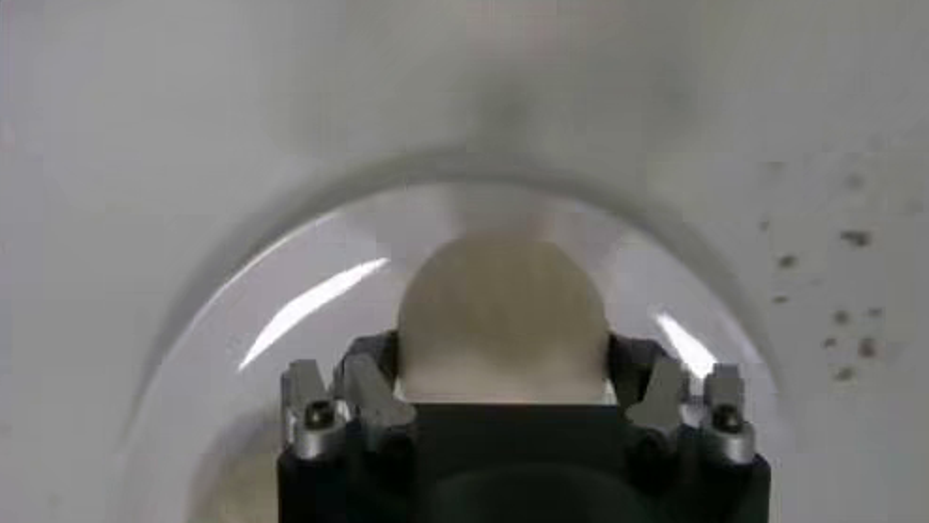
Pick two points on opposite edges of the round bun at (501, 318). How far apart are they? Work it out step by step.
True size ≈ 7.7 cm
Opposite edges: (397, 318), (606, 318)
Size in the image = 606 − 397 = 209 px
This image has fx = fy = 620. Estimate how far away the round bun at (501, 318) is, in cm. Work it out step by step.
Distance from the camera = focal length × true size ÷ size in the image = 620 × 7.7 ÷ 209 = 22.8 cm
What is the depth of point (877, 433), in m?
0.32
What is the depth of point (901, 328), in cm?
32.1
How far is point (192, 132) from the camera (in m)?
0.32
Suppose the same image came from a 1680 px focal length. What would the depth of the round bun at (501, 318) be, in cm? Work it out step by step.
Distance from the camera = focal length × true size ÷ size in the image = 1680 × 7.7 ÷ 209 = 61.9 cm
